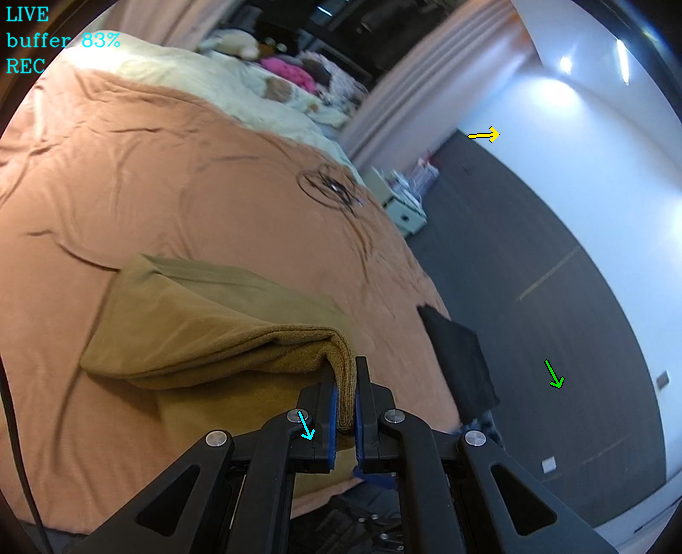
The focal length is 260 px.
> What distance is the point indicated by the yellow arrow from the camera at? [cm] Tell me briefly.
About 139.2 cm.
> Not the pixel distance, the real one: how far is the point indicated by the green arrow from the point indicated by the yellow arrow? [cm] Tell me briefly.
Straight line: 171.8 cm.
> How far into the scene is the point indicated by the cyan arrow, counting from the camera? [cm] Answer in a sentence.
I'd estimate 7.0 cm.
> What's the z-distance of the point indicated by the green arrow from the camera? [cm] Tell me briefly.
101.7 cm from the camera.
